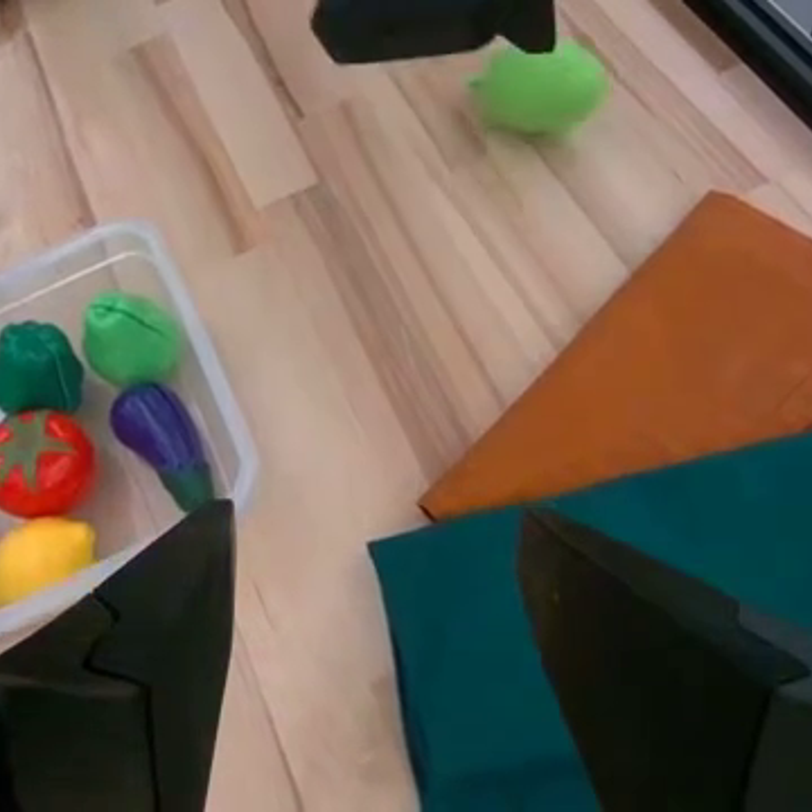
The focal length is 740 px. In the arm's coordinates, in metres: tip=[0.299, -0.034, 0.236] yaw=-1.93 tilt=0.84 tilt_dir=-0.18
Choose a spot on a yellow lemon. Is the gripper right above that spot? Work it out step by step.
Yellow lemon: at (43, 551)
Spot straight below the gripper: (425, 690)
Error right in the picture ≈ -0.166 m
Error up in the picture ≈ 0.059 m
Picture right, in the arm's axes = (cos(yaw), sin(yaw)) = (cos(-1.93), sin(-1.93)) = (-0.352, -0.936)
Picture up, in the arm's axes = (-sin(yaw), cos(yaw)) = (0.936, -0.352)
Move = error right × picture right + error up × picture up = -0.166 × (-0.352, -0.936) + 0.059 × (0.936, -0.352) = (0.114, 0.135) m
Target = tip + move = (0.299, -0.034) + (0.114, 0.135) = (0.413, 0.101) m
Distance to move = √(0.114² + 0.135²) = 0.177 m
Lined up (within 0.02 m)? 0.177 ≥ 0.02, so no
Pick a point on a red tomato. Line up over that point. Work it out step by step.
Red tomato: at (39, 454)
Spot straight below the gripper: (425, 690)
Error right in the picture ≈ -0.170 m
Error up in the picture ≈ 0.103 m
Picture right, in the arm's axes = (cos(yaw), sin(yaw)) = (cos(-1.93), sin(-1.93)) = (-0.352, -0.936)
Picture up, in the arm's axes = (-sin(yaw), cos(yaw)) = (0.936, -0.352)
Move = error right × picture right + error up × picture up = -0.170 × (-0.352, -0.936) + 0.103 × (0.936, -0.352) = (0.156, 0.123) m
Target = tip + move = (0.299, -0.034) + (0.156, 0.123) = (0.455, 0.089) m
Distance to move = √(0.156² + 0.123²) = 0.199 m
Lined up before the move (within 0.02 m)? 0.199 ≥ 0.02, so no
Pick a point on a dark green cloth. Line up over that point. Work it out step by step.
Dark green cloth: at (810, 519)
Spot straight below the gripper: (425, 690)
Error right in the picture ≈ 0.164 m
Error up in the picture ≈ 0.066 m
Picture right, in the arm's axes = (cos(yaw), sin(yaw)) = (cos(-1.93), sin(-1.93)) = (-0.352, -0.936)
Picture up, in the arm's axes = (-sin(yaw), cos(yaw)) = (0.936, -0.352)
Move = error right × picture right + error up × picture up = 0.164 × (-0.352, -0.936) + 0.066 × (0.936, -0.352) = (0.004, -0.177) m
Target = tip + move = (0.299, -0.034) + (0.004, -0.177) = (0.303, -0.211) m
Distance to move = √(0.004² + (-0.177)²) = 0.177 m
Lined up before the move (within 0.02 m)? 0.177 ≥ 0.02, so no
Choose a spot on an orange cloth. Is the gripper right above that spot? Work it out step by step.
Orange cloth: at (745, 346)
Spot straight below the gripper: (425, 690)
Error right in the picture ≈ 0.161 m
Error up in the picture ≈ 0.154 m
Picture right, in the arm's axes = (cos(yaw), sin(yaw)) = (cos(-1.93), sin(-1.93)) = (-0.352, -0.936)
Picture up, in the arm's axes = (-sin(yaw), cos(yaw)) = (0.936, -0.352)
Move = error right × picture right + error up × picture up = 0.161 × (-0.352, -0.936) + 0.154 × (0.936, -0.352) = (0.087, -0.205) m
Target = tip + move = (0.299, -0.034) + (0.087, -0.205) = (0.386, -0.239) m
Distance to move = √(0.087² + (-0.205)²) = 0.223 m
Lined up (within 0.02 m)? 0.223 ≥ 0.02, so no
